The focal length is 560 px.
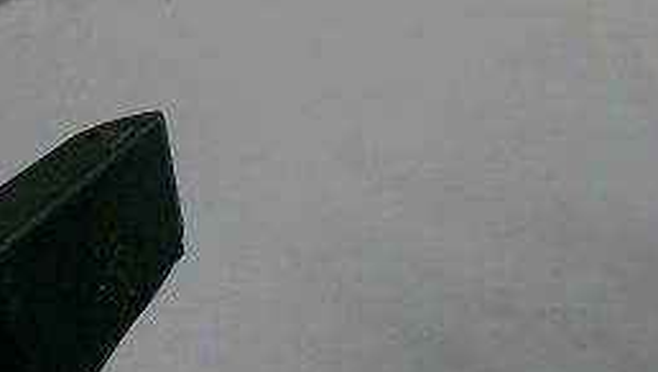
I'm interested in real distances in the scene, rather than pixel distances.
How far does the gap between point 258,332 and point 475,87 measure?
136 mm

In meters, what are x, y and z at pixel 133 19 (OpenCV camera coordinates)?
(-0.113, -0.099, 0.338)

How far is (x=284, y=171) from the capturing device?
227 millimetres

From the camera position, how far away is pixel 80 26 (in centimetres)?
34.2

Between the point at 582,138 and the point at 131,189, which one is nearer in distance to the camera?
the point at 131,189

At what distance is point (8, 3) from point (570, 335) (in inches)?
15.32

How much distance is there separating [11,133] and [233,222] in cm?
13.5

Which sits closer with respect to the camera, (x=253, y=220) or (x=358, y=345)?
(x=358, y=345)

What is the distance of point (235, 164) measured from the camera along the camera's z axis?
23.5cm

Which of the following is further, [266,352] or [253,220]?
[253,220]

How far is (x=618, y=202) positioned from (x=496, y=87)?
7.8cm

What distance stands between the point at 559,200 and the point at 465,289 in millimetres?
49

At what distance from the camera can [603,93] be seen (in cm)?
21.9

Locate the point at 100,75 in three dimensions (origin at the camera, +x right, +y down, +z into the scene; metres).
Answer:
(-0.116, -0.058, 0.301)

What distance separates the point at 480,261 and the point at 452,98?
0.085m

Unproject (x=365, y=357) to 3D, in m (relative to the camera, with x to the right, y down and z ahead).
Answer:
(0.011, 0.050, 0.167)

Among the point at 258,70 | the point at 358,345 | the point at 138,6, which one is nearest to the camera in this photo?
the point at 358,345

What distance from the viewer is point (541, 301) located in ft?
0.541

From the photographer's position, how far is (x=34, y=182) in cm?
7.4

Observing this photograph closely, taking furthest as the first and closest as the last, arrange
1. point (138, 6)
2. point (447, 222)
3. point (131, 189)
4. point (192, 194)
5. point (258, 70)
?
1. point (138, 6)
2. point (258, 70)
3. point (192, 194)
4. point (447, 222)
5. point (131, 189)

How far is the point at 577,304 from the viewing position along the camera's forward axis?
16.1cm

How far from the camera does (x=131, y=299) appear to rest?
0.084 metres

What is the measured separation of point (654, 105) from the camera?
208mm
